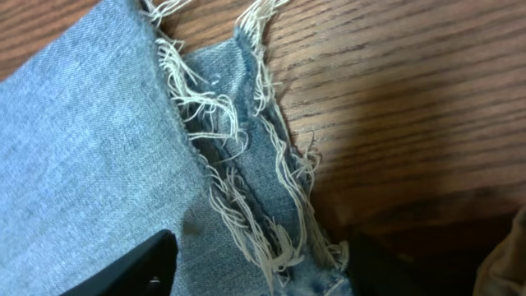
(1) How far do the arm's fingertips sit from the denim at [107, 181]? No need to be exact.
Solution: 0.08 metres
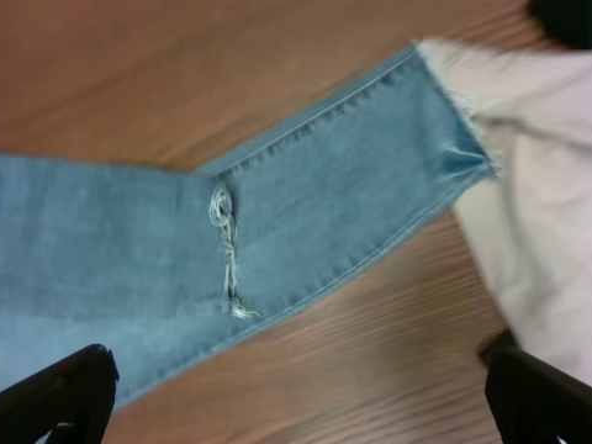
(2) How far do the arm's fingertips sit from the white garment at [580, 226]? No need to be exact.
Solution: 0.29 metres
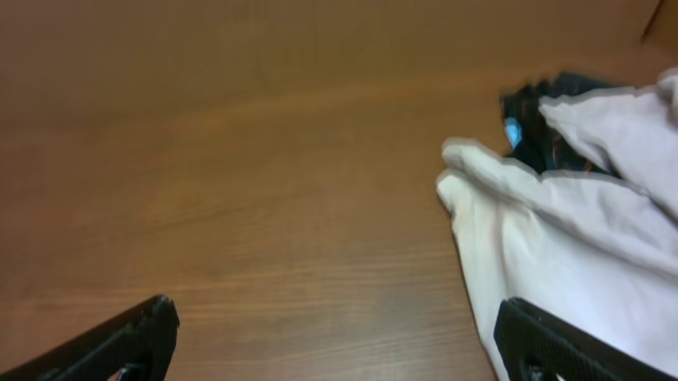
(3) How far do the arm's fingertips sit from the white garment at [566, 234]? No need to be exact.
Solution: 0.31 metres
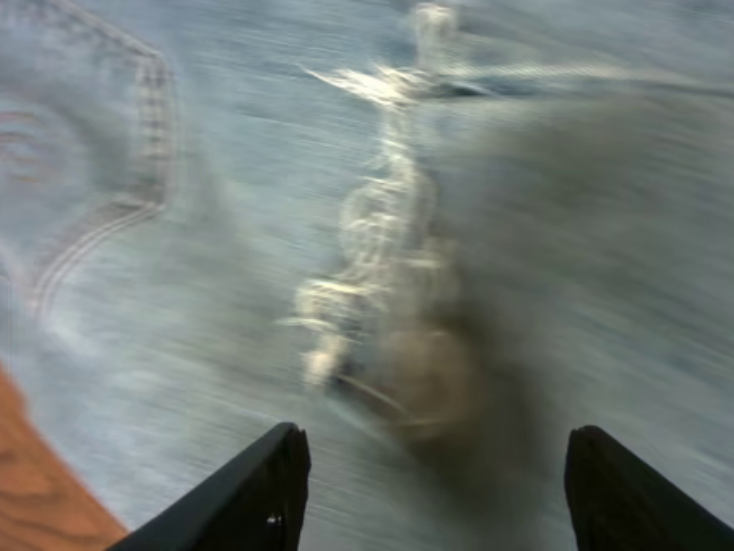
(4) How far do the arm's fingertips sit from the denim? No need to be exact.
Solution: 0.11 metres
